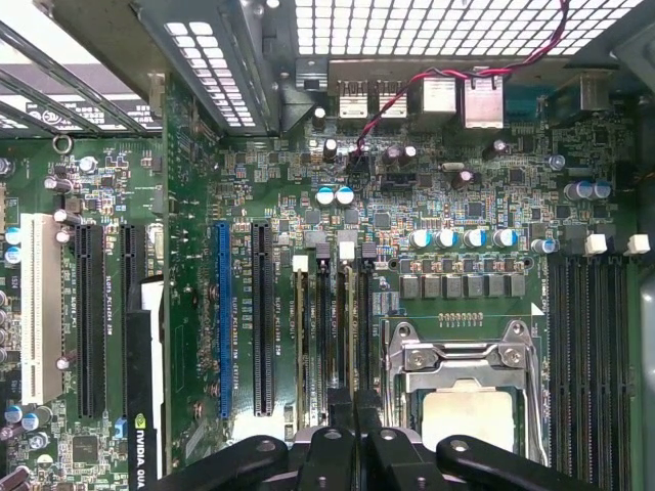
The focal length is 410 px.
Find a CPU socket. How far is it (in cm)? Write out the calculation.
Position in the image: (466, 404)
Edge pixels: (384, 392), (540, 391)
Size in pixels = √((540 − 384)² + (392 − 391)²) = 156 px
True size ≈ 7.8 cm
Depth = focal length × true size ÷ size in pixels = 410 × 7.8 ÷ 156 = 20.5 cm
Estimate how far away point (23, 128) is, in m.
0.18
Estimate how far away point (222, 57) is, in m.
0.12
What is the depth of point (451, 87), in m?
0.17
